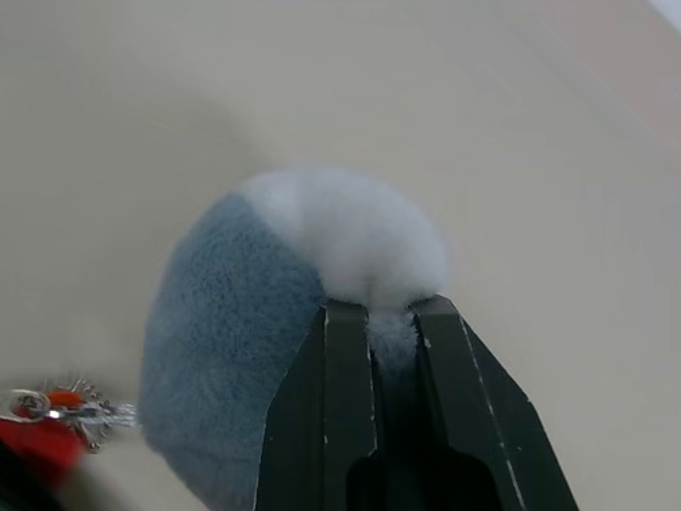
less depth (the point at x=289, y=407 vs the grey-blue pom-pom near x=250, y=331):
the point at x=289, y=407
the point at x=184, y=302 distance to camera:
10 cm
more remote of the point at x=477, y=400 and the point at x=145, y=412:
the point at x=145, y=412
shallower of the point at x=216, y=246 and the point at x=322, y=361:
the point at x=322, y=361
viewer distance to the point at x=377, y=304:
9 cm
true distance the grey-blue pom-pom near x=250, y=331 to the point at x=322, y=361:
3 cm
